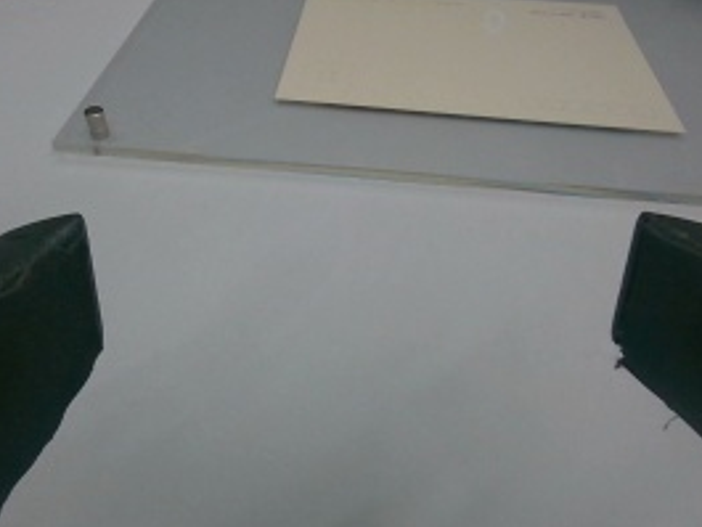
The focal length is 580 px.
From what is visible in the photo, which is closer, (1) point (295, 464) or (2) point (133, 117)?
(1) point (295, 464)

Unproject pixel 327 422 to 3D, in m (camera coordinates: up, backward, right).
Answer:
(-0.043, -0.157, -0.007)

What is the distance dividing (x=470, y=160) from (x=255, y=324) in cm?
11.9

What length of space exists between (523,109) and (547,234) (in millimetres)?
84

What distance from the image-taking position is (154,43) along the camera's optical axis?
11.87 inches

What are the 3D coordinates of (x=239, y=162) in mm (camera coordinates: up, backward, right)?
(41, -234, -46)

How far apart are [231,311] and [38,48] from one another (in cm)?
21.0

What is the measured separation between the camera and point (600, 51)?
32.0cm

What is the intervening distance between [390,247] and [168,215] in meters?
0.08

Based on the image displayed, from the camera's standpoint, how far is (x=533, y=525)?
0.14 metres

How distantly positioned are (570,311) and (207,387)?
11.7 cm

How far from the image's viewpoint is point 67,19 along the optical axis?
0.32 meters

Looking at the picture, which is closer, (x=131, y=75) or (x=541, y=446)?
(x=541, y=446)

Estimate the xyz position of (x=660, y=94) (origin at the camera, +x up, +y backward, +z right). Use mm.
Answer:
(84, -291, 153)

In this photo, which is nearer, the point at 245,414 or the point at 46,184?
the point at 245,414

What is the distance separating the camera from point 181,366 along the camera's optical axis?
0.17 meters

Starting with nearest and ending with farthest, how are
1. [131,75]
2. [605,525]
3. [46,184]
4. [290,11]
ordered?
[605,525]
[46,184]
[131,75]
[290,11]

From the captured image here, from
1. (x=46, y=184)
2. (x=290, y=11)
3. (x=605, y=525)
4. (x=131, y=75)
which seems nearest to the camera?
(x=605, y=525)

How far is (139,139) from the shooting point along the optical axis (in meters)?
0.24

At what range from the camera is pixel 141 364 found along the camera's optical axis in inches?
6.49

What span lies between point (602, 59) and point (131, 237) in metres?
0.26

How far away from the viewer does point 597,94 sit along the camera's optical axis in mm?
287

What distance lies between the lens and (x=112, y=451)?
0.479 feet
